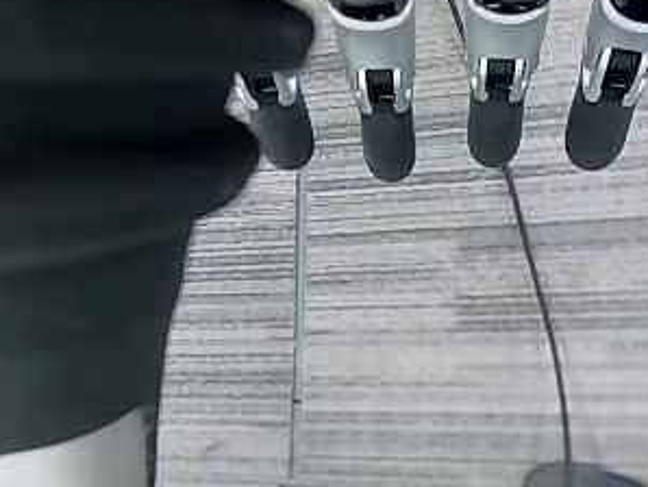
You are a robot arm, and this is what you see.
Of the two, pixel (483, 396) and pixel (31, 327), the one nearest the camera is pixel (31, 327).
The depth of pixel (283, 283) minus the depth of pixel (98, 377) comes out to 57.9 centimeters.
Looking at pixel (633, 216) and pixel (238, 311), the camera sits closer to pixel (633, 216).
